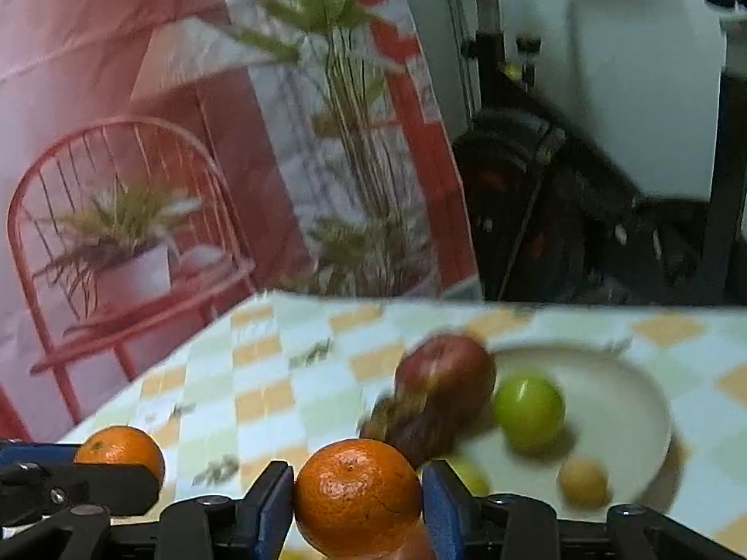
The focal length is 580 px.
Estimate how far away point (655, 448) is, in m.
0.275
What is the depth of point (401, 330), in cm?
52.4
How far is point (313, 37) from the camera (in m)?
0.945
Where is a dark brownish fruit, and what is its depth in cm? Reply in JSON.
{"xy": [412, 422], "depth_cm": 30.7}
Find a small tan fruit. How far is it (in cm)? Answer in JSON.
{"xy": [584, 482], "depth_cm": 26.5}
